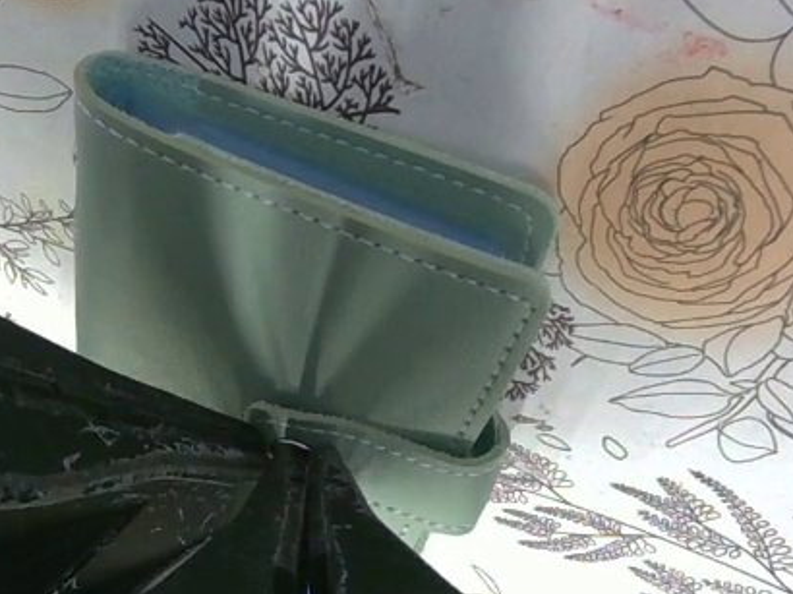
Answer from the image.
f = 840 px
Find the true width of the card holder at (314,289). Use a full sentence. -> Side to side, the width of the card holder at (314,289) is about 7.3 cm.
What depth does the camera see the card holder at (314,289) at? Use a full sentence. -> The range from the camera to the card holder at (314,289) is 12.5 cm.
